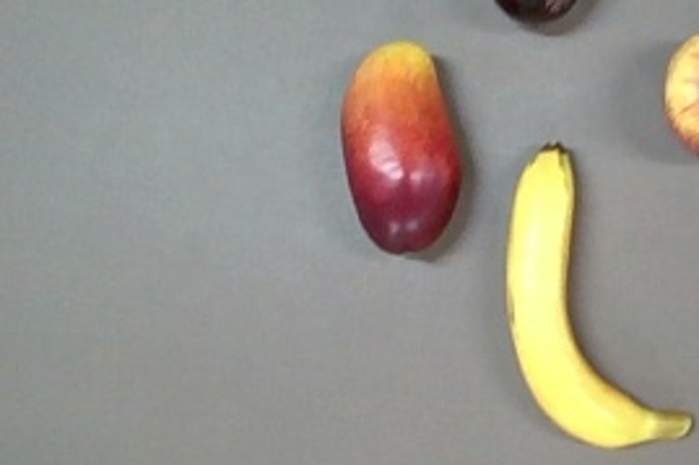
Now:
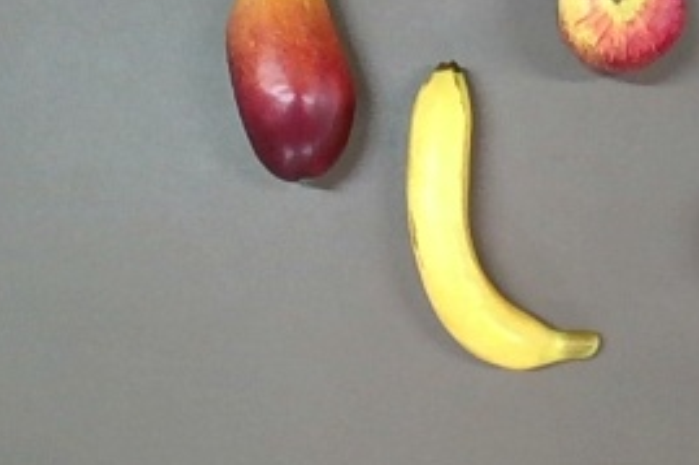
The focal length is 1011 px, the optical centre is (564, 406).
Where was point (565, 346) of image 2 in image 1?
[656, 426]
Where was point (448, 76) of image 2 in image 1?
[553, 157]
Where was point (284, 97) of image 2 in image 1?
[393, 174]
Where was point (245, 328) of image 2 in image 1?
[342, 394]
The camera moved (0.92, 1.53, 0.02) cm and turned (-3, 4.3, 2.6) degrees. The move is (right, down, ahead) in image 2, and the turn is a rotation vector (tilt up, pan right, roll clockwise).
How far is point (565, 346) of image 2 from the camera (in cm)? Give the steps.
Match in image 1: (656, 426)
Lens distortion: small
With the camera's turn undone = (656, 426) rotated by (3, -4.3, -2.6) degrees = (580, 371)
Shift in y = 371 − 346 = 25 px
Pixels from centre = 371 − 406 = -35 px
Depth = (focal length × move down − pixels from centre × move ahead) ÷ shift = (1011 × 1.53 − (-35) × 0.02) ÷ 25 = (1546.83 − (-0.7)) ÷ 25 = 1547.53 ÷ 25 = 61.9 cm
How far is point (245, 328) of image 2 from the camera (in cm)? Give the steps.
Match in image 1: (342, 394)
Lens distortion: small
With the camera's turn undone = (342, 394) rotated by (3, -4.3, -2.6) degrees = (259, 352)
Shift in y = 352 − 328 = 24 px
Pixels from centre = 352 − 406 = -54 px
Depth = (focal length × move down − pixels from centre × move ahead) ÷ shift = (1011 × 1.53 − (-54) × 0.02) ÷ 24 = (1546.83 − (-1.08)) ÷ 24 = 1547.91 ÷ 24 = 64.5 cm
